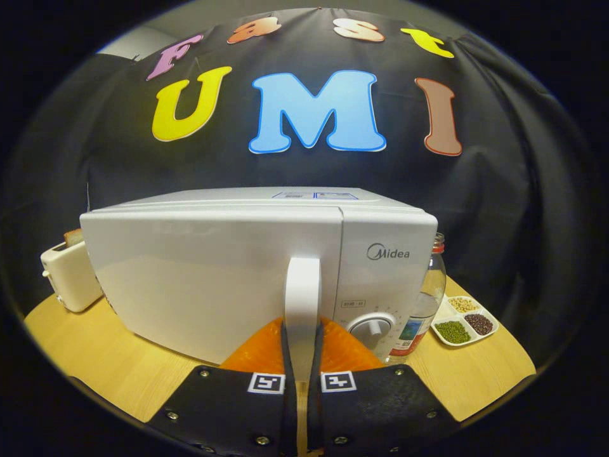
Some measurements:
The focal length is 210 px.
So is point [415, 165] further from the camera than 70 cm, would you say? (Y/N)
N

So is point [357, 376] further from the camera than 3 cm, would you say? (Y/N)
Y

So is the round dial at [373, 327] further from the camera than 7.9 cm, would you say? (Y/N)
Y

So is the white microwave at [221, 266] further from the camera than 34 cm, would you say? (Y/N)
N

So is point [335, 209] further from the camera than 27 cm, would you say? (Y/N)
N

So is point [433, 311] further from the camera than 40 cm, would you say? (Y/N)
N

